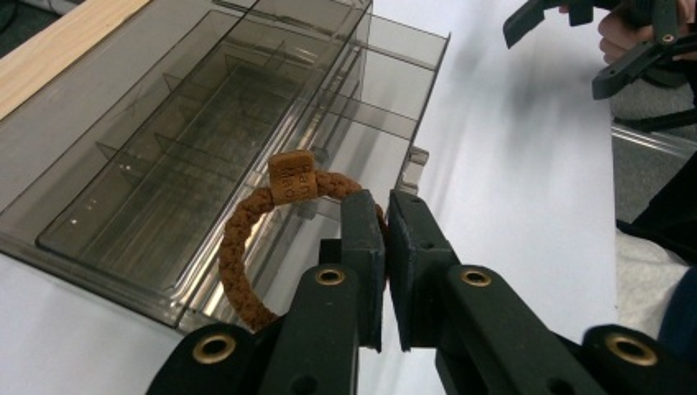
**Question:** Across, is the square bead near column 291, row 176 bigger than 30 mm?
**Answer:** Nope

**Question:** How far away does the square bead near column 291, row 176 sit from the point where this was shot? In millimetres, please.
**Answer:** 101

